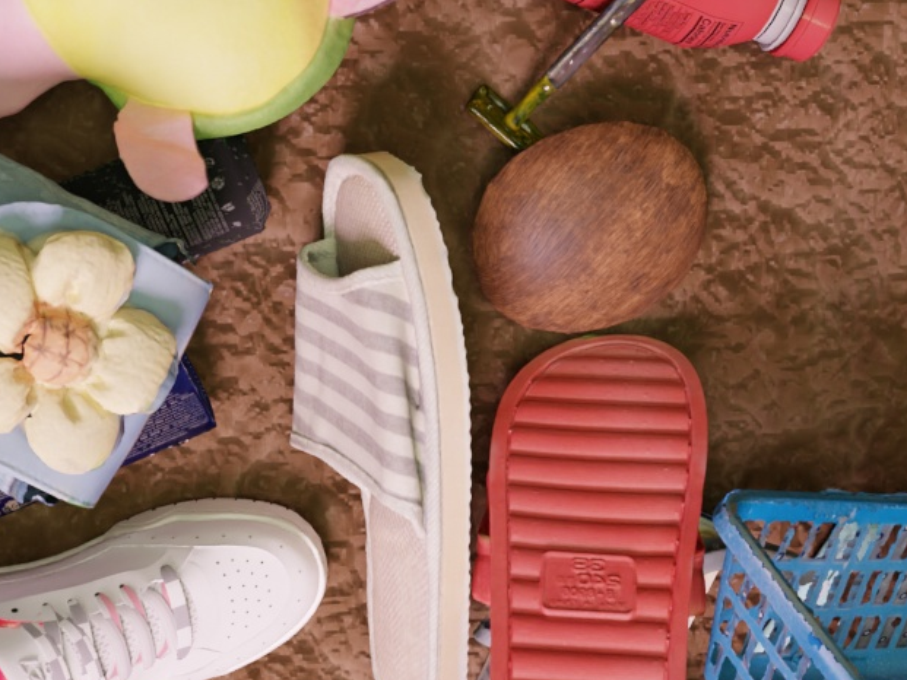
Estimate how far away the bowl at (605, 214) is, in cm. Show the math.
Edges: (474, 223), (706, 223)
Real size ≈ 10.6 cm
Apparent size = 706 - 474 = 232 px
Focal length ≈ 1340 px
Distance = focal length * real size / apparent size = 1340 * 10.6 / 232 = 61.2 cm
